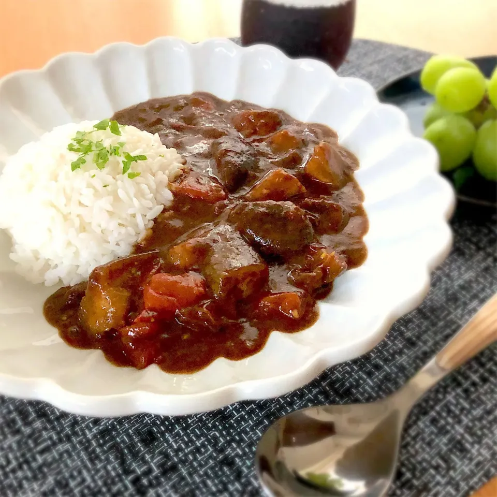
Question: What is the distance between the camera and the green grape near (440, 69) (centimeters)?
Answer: 43.2 centimeters

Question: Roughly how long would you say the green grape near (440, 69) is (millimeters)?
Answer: 28 millimeters

